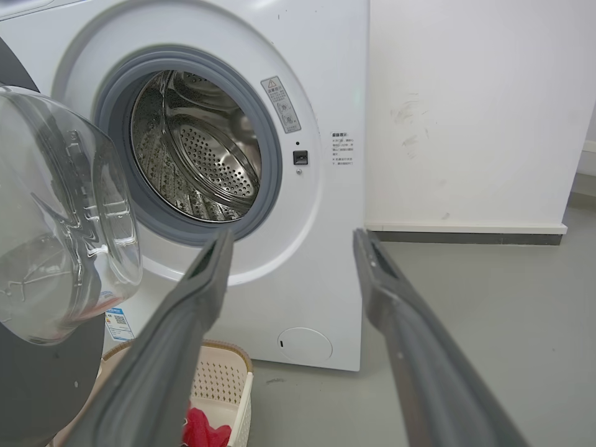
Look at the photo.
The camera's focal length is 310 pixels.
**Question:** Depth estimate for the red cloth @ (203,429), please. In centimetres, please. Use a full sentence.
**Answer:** The camera sees the red cloth @ (203,429) at a depth of 52.3cm.

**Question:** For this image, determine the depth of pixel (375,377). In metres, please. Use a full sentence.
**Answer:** Along the camera's viewing axis, pixel (375,377) is 0.665m out.

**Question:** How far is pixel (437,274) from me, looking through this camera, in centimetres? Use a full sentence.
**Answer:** The estimated depth of pixel (437,274) from the camera is 97.0cm.

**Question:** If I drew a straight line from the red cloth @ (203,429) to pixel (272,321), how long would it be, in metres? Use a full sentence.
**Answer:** The segment joining the red cloth @ (203,429) and pixel (272,321) has a length of 0.218m.

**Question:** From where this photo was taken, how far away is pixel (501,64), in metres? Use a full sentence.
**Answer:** Pixel (501,64) appears at a camera distance of 0.848m.

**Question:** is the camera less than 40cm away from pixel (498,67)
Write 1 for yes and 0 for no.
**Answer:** 0

